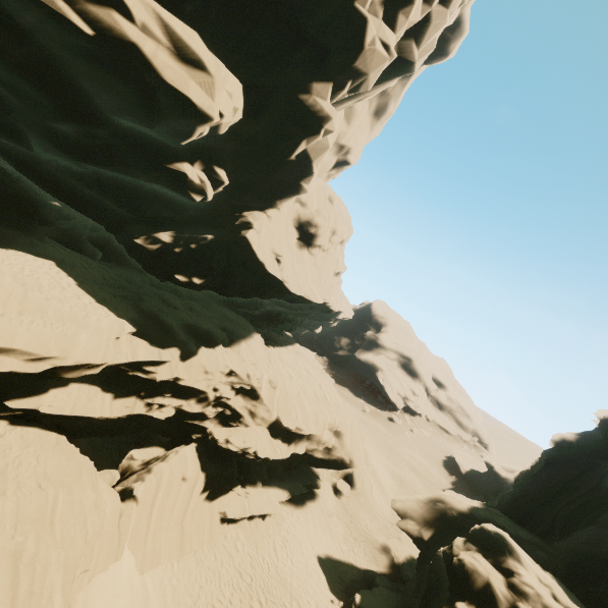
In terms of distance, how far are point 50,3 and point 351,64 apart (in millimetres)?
11681

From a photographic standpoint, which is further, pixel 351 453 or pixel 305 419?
pixel 351 453

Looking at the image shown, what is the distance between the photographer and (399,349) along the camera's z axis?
75332mm

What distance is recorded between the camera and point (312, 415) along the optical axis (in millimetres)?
22503

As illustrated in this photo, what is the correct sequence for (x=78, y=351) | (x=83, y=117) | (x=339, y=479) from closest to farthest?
(x=78, y=351) < (x=83, y=117) < (x=339, y=479)

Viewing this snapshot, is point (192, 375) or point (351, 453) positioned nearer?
point (192, 375)

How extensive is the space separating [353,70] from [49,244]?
17584 mm

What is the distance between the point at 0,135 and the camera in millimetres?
13929

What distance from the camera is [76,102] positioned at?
11947 mm

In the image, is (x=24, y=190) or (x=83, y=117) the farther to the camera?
(x=24, y=190)

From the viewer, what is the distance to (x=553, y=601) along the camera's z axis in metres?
11.5

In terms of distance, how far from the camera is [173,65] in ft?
34.9

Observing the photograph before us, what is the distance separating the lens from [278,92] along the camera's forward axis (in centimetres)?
1535

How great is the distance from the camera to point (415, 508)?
71.8 ft

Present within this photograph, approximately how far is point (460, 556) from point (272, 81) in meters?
22.0

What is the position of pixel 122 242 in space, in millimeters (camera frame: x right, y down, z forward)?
(-9604, -3219, 17443)

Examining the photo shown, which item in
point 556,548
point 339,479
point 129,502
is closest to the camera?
point 129,502

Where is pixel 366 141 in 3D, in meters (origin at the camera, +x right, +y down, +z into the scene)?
(7.01, -18.23, 36.65)

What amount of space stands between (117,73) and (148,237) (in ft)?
27.5

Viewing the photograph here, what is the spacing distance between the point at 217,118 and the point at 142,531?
55.0 feet

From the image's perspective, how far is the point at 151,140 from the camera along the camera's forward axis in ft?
46.0

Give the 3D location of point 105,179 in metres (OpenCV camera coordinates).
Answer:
(-9.96, -6.22, 16.55)

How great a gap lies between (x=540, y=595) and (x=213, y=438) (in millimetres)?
15179
